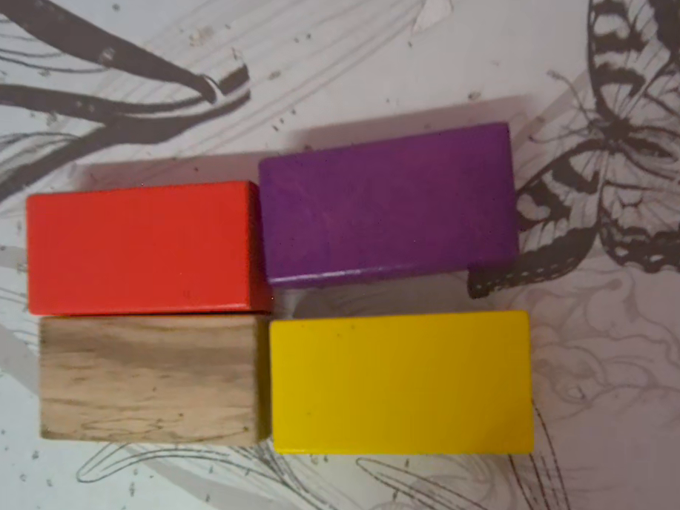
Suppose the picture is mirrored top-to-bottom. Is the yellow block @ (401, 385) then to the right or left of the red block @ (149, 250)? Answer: right
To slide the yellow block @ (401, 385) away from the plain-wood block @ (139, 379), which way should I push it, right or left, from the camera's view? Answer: right
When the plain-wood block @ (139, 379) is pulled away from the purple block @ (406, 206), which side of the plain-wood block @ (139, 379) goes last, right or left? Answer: right
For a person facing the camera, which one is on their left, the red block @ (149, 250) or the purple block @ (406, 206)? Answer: the purple block
